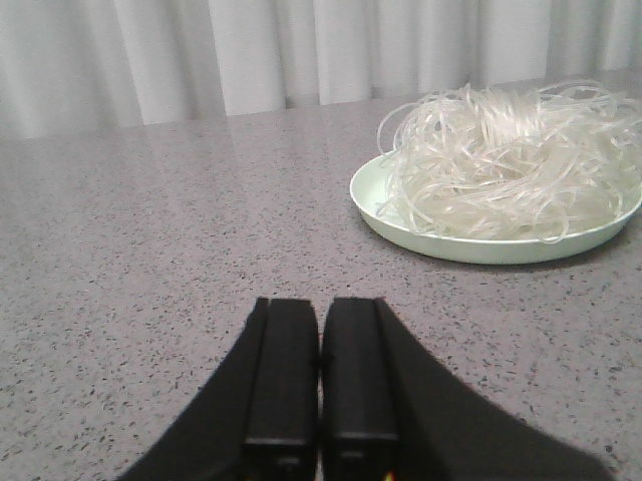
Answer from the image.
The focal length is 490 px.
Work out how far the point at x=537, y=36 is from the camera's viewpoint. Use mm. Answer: 663 mm
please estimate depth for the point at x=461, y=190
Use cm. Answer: 28.2 cm
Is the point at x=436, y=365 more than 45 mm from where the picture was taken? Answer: yes
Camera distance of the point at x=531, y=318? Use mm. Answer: 231 mm
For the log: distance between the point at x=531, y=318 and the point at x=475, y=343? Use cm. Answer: 3.2 cm
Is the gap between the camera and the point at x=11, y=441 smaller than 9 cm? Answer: no
